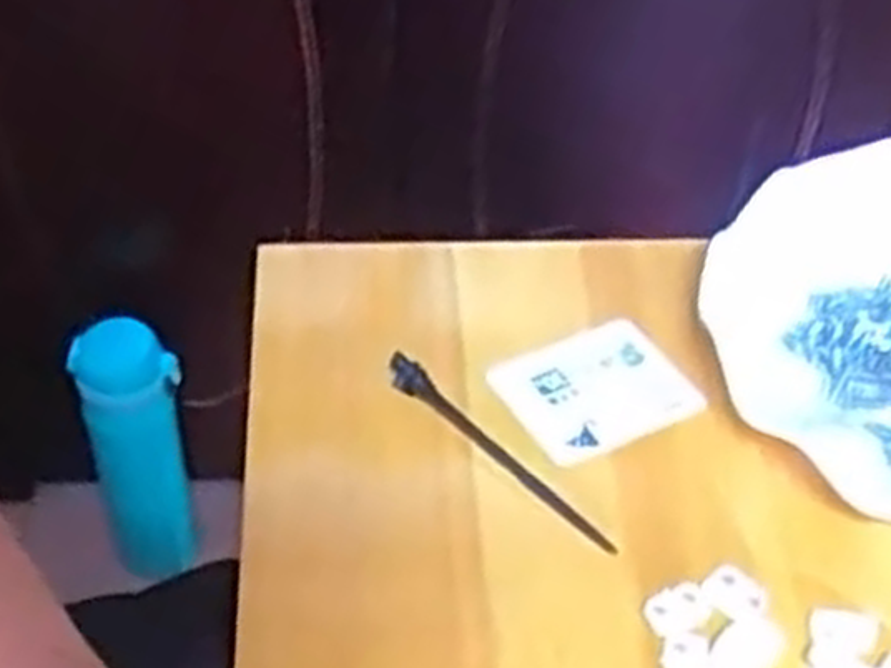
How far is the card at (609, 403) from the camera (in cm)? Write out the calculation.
Opposite edges: (486, 374), (705, 405)
Actual size ≈ 7.7 cm
Size in the image = sqrt((705 - 486)^2 + (405 - 374)^2) = 221 px
Focal length ≈ 1330 px
Depth = focal length * actual size / size in the image = 1330 * 7.7 / 221 = 46.3 cm
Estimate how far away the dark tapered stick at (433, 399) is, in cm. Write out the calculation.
Opposite edges: (388, 367), (617, 548)
Actual size ≈ 9.6 cm
Size in the image = sqrt((617 - 388)^2 + (548 - 367)^2) = 292 px
Depth = focal length * actual size / size in the image = 1330 * 9.6 / 292 = 43.7 cm
